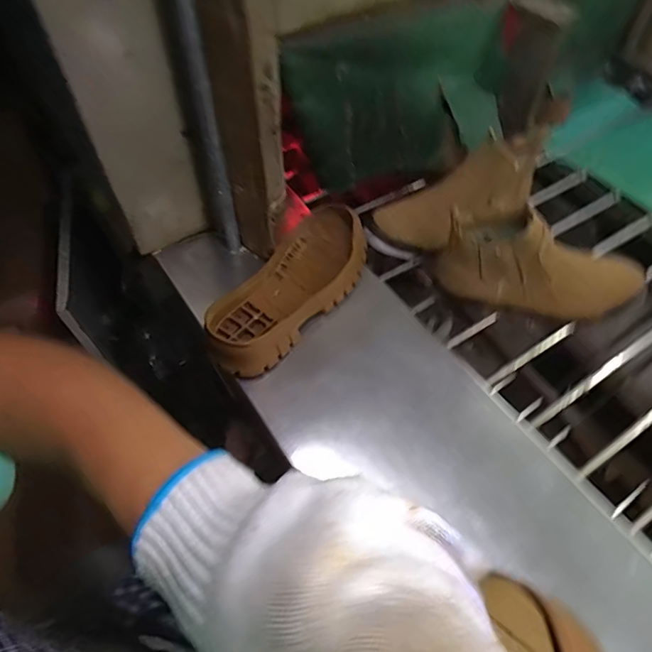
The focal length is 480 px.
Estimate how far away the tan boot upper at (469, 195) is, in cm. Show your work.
Edge pixels: (377, 235), (546, 129)
Actual span ≈ 29.3 cm
Span in the image = √((546 - 377)² + (235 - 129)²) = 199 px
Depth = focal length · actual span / span in the image = 480 · 29.3 / 199 = 70.7 cm
